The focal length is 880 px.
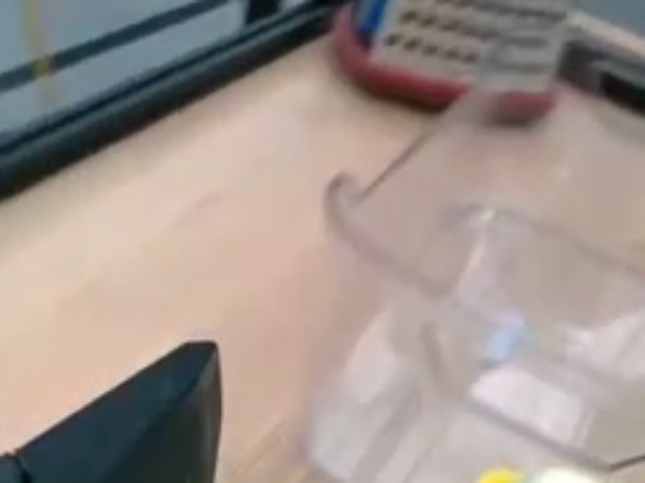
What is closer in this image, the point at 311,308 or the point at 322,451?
the point at 322,451

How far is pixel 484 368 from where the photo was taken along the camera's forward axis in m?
0.384

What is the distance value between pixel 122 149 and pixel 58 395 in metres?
0.171

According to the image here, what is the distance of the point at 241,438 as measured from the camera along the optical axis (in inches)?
12.79

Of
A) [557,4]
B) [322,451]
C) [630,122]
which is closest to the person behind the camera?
[322,451]

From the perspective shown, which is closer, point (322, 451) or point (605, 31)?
point (322, 451)

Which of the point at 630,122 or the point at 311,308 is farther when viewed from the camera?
the point at 630,122

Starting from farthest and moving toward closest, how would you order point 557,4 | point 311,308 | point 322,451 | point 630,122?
1. point 630,122
2. point 557,4
3. point 311,308
4. point 322,451

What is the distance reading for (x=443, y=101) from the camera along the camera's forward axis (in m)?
0.559

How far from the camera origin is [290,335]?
37.4cm

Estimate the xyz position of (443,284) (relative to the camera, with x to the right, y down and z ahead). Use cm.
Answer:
(6.0, 2.1, 42.5)

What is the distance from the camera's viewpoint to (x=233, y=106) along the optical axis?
1.712ft

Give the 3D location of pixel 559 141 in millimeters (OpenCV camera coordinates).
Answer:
(160, -67, 579)

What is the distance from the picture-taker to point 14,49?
227.2 centimetres

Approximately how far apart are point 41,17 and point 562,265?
2.266m

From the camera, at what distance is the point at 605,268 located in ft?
1.536

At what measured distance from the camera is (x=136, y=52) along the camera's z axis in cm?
241.4

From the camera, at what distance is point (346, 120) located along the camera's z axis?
1.762ft

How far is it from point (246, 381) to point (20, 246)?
11.9 centimetres

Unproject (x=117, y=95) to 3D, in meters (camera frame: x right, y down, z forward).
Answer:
(-0.109, -0.078, 0.470)

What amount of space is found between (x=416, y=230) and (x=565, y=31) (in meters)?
0.196

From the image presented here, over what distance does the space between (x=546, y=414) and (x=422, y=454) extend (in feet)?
0.216

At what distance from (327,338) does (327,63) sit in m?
0.272
